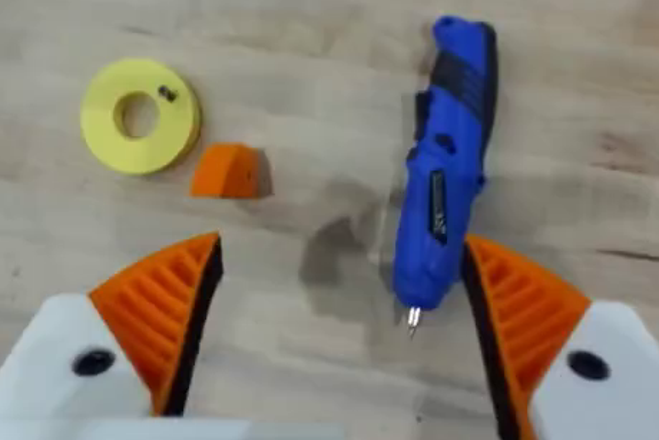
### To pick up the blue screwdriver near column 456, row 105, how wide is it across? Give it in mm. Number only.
51

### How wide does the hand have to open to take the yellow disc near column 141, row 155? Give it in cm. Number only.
9.2

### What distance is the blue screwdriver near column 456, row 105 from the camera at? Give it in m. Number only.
0.350

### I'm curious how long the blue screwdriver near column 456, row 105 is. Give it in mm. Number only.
197

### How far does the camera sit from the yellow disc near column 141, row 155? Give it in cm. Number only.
39.6

